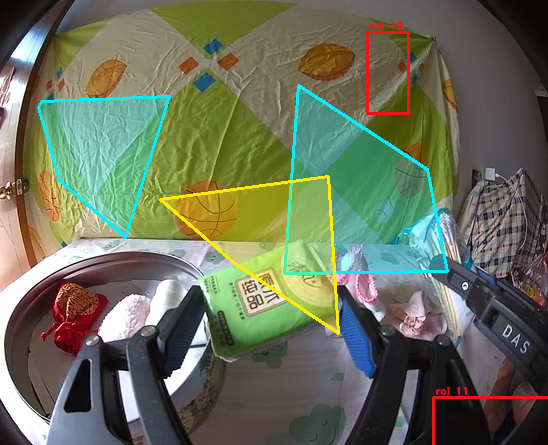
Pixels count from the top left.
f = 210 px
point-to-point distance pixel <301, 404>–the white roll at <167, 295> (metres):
0.163
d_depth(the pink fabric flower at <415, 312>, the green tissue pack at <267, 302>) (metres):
0.095
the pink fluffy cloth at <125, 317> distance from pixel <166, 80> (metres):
0.469
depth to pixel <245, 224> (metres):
0.485
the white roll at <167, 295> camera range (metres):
0.186
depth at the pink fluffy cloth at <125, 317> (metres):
0.156
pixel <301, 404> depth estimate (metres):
0.137
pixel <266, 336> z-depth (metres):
0.089
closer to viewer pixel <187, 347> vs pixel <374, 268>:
pixel <187, 347>
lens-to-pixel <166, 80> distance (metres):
0.333
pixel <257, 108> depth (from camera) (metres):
0.381
